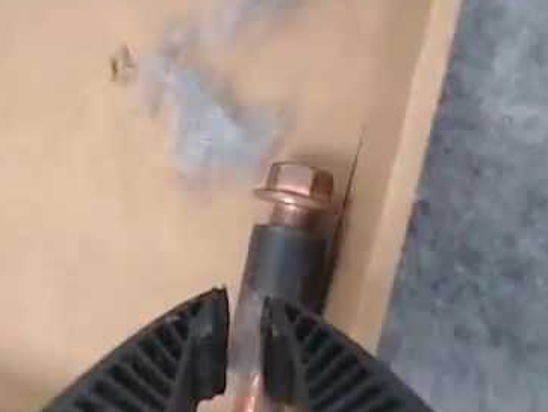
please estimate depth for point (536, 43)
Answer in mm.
224 mm
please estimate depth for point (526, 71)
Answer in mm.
223 mm
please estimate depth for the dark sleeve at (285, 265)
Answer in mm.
186 mm
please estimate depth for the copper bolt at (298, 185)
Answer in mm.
190 mm
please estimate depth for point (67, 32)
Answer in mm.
209 mm
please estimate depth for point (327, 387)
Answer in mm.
110 mm
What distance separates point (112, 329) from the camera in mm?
202 mm
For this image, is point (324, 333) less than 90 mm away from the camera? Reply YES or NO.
NO
